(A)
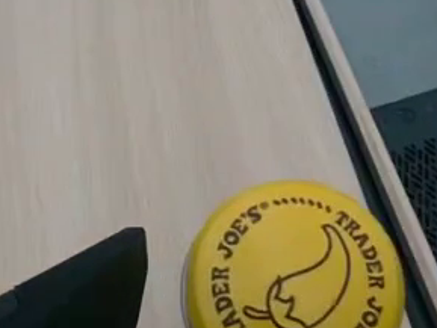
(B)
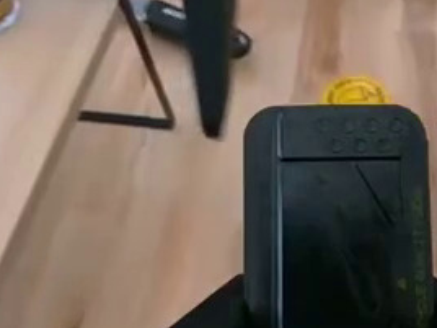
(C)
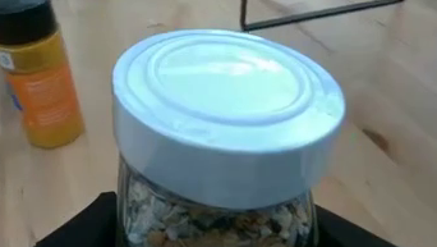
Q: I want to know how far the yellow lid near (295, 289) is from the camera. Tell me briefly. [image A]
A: Roughly 4.0 inches.
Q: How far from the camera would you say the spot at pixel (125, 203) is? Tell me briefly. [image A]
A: Looks like 9.0 inches.
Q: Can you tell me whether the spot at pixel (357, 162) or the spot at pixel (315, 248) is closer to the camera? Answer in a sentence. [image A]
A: The spot at pixel (315, 248) sits closer.
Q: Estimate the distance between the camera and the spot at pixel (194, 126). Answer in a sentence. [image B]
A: The camera is 19.6 inches from the spot at pixel (194, 126).
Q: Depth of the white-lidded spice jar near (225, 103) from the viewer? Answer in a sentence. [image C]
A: It's about 2.9 inches away.
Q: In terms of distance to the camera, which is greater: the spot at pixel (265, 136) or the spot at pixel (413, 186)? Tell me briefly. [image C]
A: Probably the spot at pixel (413, 186).
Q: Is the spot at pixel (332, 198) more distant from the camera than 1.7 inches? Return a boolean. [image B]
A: true
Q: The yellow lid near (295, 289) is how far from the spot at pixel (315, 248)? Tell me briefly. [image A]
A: 0.4 inches or so.
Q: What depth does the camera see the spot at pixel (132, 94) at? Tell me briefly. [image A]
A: Approximately 10.0 inches.
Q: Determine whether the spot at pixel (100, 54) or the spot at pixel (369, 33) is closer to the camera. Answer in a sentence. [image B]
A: It looks like the spot at pixel (100, 54) is nearer.
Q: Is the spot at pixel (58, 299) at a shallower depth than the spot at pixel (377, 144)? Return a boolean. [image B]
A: false
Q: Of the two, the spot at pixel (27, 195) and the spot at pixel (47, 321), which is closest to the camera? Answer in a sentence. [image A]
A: The spot at pixel (47, 321) is nearer the lens.
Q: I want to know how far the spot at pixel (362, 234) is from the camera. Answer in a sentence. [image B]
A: It's about 3.2 inches away.
